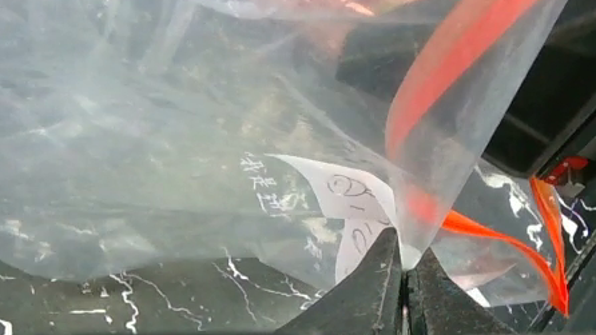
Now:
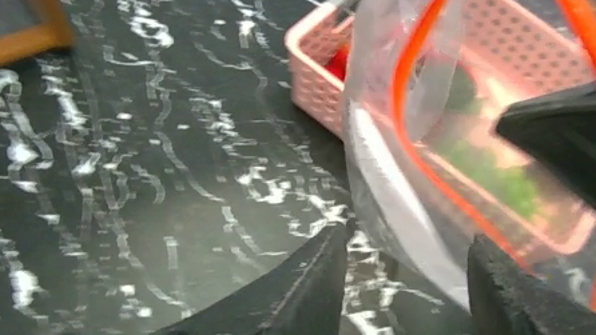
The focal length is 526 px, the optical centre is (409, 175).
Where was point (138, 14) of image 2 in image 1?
out of view
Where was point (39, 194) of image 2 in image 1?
out of view
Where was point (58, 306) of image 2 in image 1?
out of view
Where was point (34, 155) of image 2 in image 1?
out of view
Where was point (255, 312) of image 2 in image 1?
on the gripper
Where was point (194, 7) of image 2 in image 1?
out of view
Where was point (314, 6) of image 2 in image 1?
out of view
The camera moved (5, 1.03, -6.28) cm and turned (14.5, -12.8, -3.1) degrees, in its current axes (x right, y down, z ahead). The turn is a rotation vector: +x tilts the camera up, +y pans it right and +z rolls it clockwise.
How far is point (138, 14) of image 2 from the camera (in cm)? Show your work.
In image 1: out of view, so can't triangulate
Depth ≈ 49.8 cm
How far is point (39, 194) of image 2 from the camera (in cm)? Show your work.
In image 1: out of view, so can't triangulate
Depth ≈ 40.1 cm
